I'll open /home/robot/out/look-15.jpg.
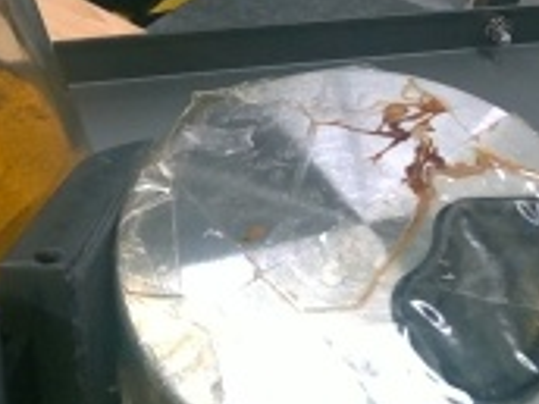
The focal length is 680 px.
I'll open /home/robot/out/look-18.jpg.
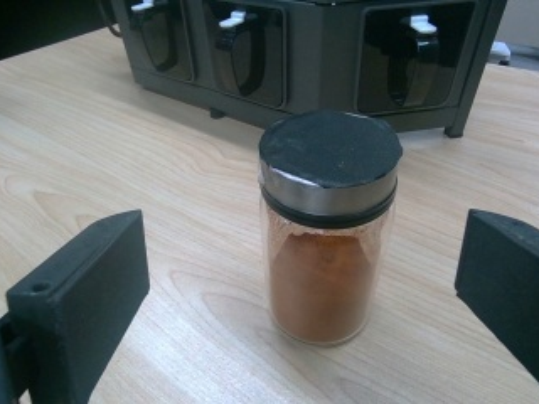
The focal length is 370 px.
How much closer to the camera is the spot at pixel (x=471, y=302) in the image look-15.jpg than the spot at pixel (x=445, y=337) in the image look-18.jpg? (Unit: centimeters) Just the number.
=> 13.4
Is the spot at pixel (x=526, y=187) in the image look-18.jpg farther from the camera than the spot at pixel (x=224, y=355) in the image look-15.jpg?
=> Yes
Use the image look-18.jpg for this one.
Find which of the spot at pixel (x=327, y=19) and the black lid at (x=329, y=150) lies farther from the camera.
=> spot at pixel (x=327, y=19)
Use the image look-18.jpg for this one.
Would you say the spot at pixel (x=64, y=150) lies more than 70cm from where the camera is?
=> No
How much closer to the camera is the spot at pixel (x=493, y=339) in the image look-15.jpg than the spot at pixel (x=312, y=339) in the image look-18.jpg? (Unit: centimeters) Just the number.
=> 12.9
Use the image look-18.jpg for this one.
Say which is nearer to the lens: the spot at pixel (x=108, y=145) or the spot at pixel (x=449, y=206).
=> spot at pixel (x=449, y=206)
